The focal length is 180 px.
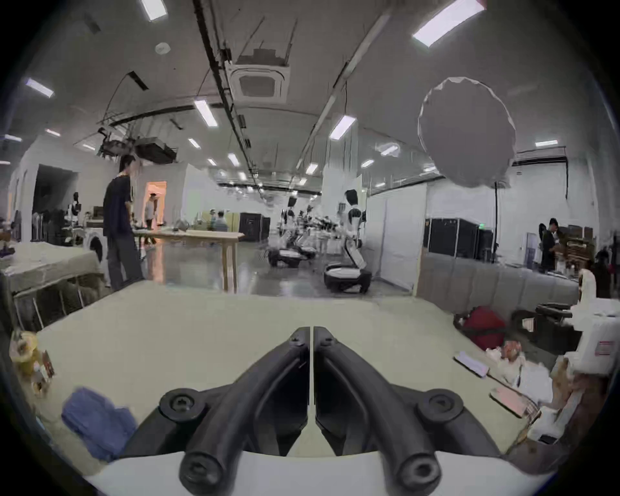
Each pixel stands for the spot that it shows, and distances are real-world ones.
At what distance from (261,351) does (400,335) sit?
23.38 inches

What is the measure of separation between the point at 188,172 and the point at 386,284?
7403 mm

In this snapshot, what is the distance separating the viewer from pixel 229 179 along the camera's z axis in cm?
784.2

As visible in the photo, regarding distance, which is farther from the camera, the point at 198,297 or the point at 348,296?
the point at 348,296

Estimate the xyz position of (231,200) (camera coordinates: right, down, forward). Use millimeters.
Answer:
(-3724, -2280, 7936)

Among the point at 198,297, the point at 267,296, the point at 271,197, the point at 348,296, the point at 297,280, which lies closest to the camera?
the point at 198,297

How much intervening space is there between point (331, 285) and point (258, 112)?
661.1cm

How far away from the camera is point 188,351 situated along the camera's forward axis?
45.4 centimetres

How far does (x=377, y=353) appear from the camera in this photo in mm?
578

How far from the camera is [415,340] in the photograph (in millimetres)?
645

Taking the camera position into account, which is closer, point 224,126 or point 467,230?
point 467,230

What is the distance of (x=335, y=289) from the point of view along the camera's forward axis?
8.593 feet

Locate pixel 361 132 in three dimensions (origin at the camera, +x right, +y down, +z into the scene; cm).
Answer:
(206.0, -465.8, 622.6)

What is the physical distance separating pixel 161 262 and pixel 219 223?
2956mm

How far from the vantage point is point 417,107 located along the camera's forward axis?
3.969 metres

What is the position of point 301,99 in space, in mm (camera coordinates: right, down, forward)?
(-289, -4841, 4706)

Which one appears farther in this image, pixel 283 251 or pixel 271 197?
pixel 271 197

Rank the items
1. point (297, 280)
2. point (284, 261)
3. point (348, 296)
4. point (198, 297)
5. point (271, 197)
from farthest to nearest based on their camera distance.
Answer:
point (271, 197) > point (284, 261) > point (297, 280) > point (348, 296) > point (198, 297)

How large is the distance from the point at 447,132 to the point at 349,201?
181.2 cm

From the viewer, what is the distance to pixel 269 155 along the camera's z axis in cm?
833.0

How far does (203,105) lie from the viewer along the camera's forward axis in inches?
106.38

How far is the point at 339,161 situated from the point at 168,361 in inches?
261.22

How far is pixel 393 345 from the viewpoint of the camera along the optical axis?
623 millimetres
